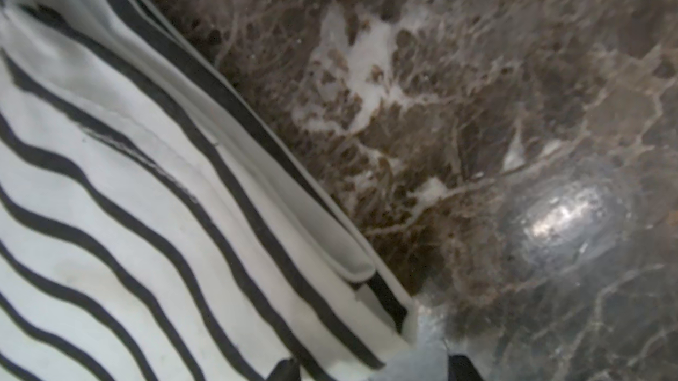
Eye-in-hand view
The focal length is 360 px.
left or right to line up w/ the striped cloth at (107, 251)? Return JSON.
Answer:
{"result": "left"}
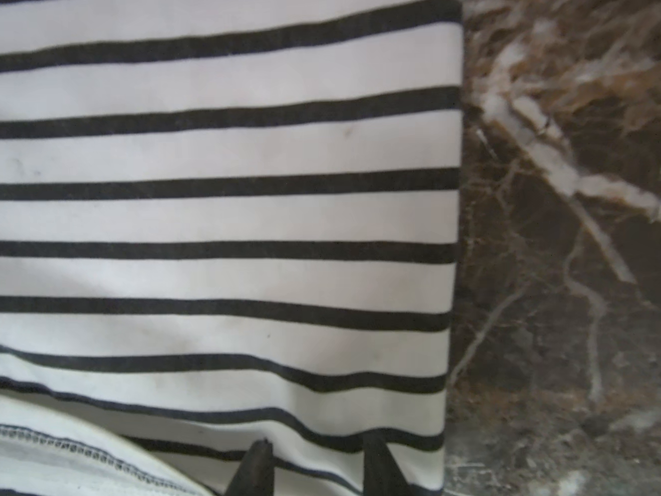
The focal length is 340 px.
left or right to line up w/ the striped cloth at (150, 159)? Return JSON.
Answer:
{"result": "left"}
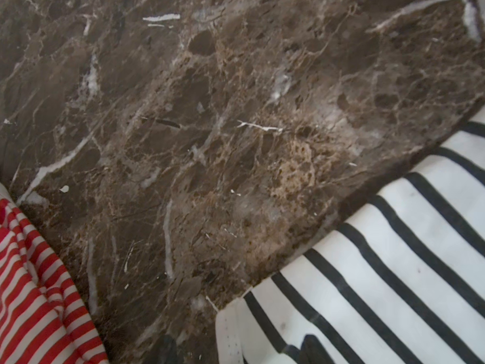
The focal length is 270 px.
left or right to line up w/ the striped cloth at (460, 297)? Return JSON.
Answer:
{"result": "right"}
